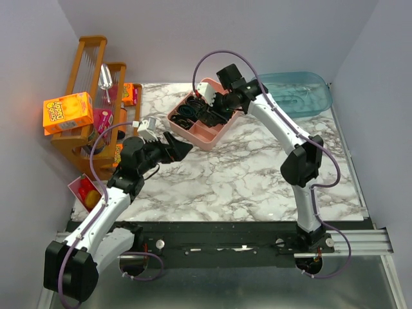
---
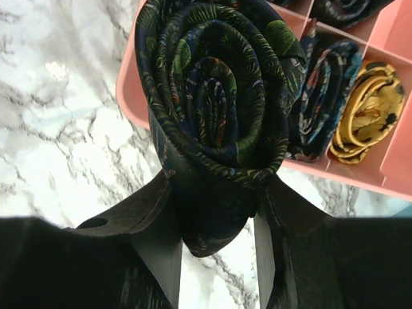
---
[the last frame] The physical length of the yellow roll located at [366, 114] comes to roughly 10.0 centimetres.
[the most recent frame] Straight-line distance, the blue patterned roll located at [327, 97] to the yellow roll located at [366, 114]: 4.0 centimetres.
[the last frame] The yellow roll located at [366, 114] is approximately 4.7 centimetres in width.
